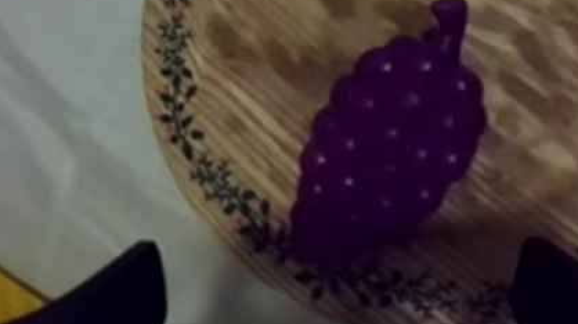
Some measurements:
- The point at column 245, row 297 vs the point at column 454, row 18, which is nearer the lens?
- the point at column 454, row 18
- How far off is the point at column 426, row 189 from the point at column 245, row 297? Use cm.
- 12.4 centimetres
- How far is the point at column 166, row 259 from me, looking through this camera? Use cm.
- 31.7 centimetres
- Where along the depth axis is the point at column 473, row 262, counting from the camera? Use cm.
- 25.7 centimetres
- Tell me which of the point at column 426, row 189 and the point at column 72, row 137 sits nearer to the lens.
- the point at column 426, row 189
